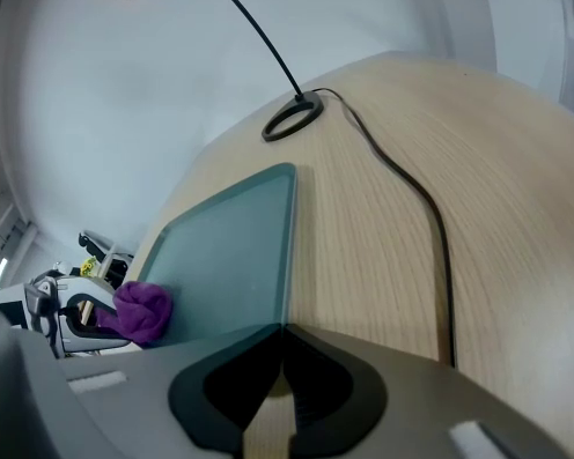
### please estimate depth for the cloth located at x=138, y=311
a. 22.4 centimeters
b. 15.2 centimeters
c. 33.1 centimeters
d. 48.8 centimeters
b

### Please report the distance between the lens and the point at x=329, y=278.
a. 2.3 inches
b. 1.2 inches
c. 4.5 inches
c

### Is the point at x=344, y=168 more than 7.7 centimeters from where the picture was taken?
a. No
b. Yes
b

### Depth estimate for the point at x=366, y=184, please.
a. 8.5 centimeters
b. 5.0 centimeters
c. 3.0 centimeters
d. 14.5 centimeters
d

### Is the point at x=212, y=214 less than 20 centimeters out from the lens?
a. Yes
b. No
b

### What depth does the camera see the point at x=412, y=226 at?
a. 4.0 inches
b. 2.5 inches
a

